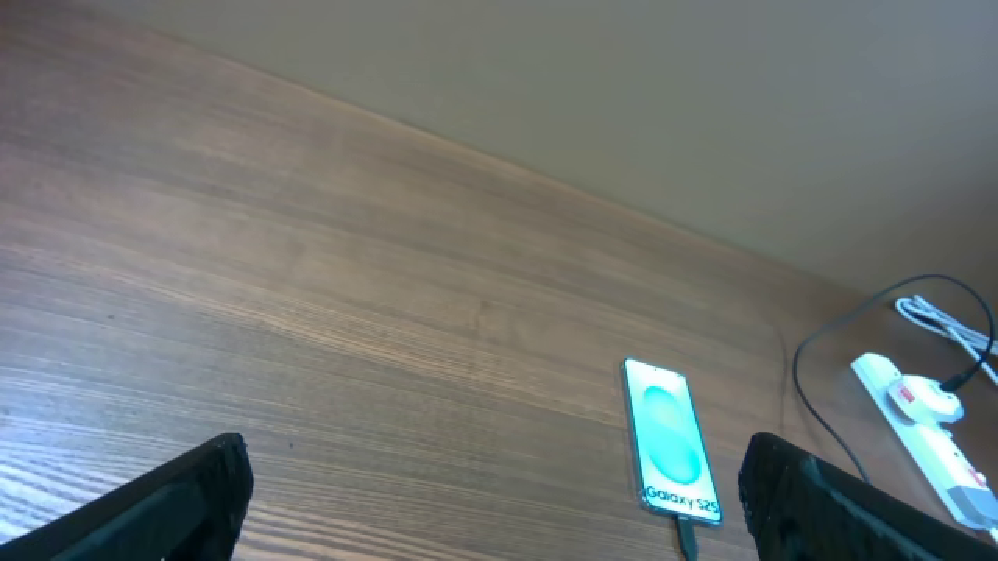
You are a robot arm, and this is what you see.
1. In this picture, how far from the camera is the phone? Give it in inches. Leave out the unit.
16.4
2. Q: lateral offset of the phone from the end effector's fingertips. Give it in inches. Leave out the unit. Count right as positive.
5.6
